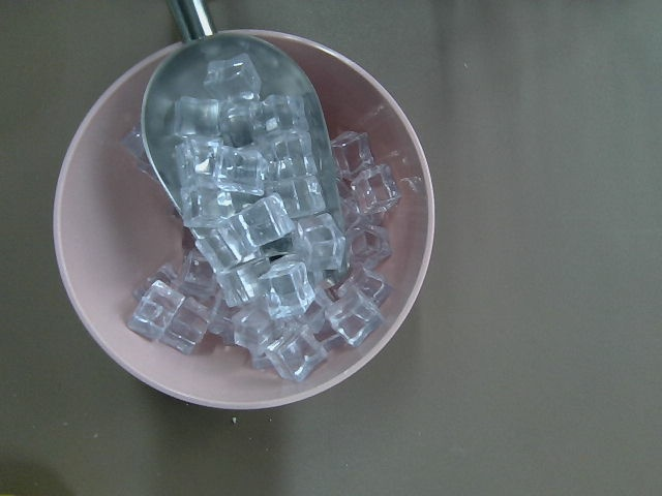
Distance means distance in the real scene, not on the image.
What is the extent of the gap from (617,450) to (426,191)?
24.1 centimetres

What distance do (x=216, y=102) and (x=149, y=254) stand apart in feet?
0.38

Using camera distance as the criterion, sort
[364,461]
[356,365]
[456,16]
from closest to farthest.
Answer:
[356,365], [364,461], [456,16]

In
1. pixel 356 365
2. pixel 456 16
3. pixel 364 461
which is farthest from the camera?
pixel 456 16

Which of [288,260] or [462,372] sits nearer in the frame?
[288,260]

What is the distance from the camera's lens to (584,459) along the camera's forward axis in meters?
0.33

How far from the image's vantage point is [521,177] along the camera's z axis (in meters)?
0.35

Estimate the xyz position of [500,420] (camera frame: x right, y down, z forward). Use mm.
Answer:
(118, 122, 336)

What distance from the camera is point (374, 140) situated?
0.967ft

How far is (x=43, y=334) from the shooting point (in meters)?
0.35

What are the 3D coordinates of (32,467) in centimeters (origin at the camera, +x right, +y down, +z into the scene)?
(-21.4, 15.8, 33.9)

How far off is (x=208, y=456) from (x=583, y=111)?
1.211ft

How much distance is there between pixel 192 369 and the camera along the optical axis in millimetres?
276

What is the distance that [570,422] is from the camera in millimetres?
335

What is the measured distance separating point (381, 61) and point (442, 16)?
0.06 metres

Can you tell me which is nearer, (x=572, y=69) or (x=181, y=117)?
(x=181, y=117)

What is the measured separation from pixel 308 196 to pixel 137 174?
11.9 cm

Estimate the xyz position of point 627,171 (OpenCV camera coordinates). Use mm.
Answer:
(215, -55, 348)

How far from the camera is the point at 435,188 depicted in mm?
349

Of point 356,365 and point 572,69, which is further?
point 572,69

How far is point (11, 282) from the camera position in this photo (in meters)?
0.35

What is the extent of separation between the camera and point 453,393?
13.30 inches

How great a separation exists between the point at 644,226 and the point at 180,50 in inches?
13.02
